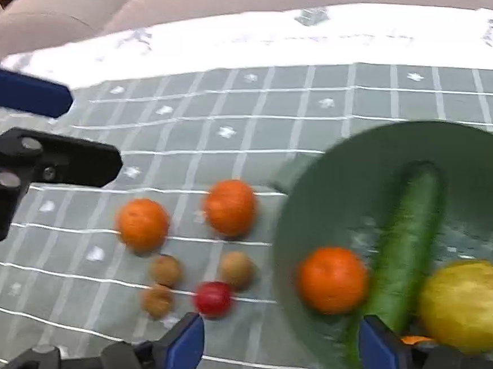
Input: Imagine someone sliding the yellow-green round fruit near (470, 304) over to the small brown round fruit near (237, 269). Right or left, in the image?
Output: left
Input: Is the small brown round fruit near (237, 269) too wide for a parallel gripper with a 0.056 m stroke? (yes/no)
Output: no
